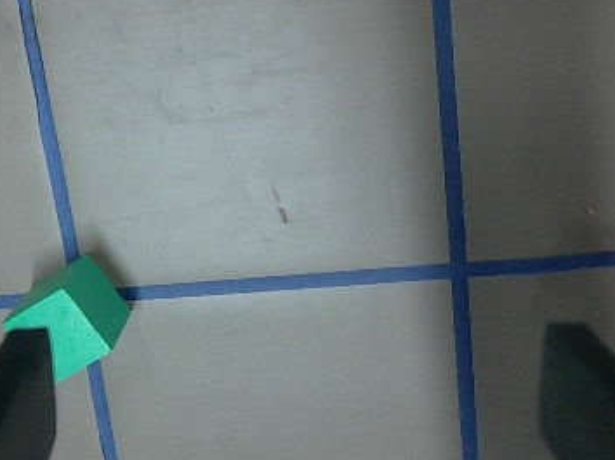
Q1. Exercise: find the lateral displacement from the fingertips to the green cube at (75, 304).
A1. left 4.4 inches

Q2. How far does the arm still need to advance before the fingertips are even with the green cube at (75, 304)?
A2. 11.4 inches

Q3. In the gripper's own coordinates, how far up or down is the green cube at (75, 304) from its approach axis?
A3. down 4.6 inches

